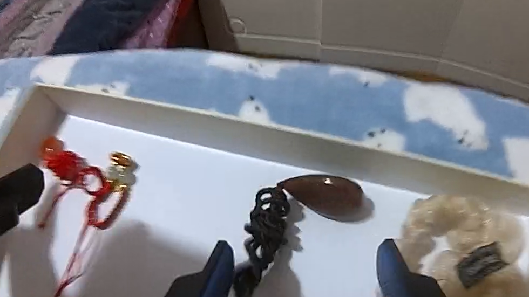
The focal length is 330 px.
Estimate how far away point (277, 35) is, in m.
1.020
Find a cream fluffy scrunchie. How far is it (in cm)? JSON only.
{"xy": [459, 236], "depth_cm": 13.5}
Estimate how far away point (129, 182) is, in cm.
17.0
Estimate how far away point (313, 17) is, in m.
0.940
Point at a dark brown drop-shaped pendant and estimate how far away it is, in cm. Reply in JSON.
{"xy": [324, 196], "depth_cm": 16.1}
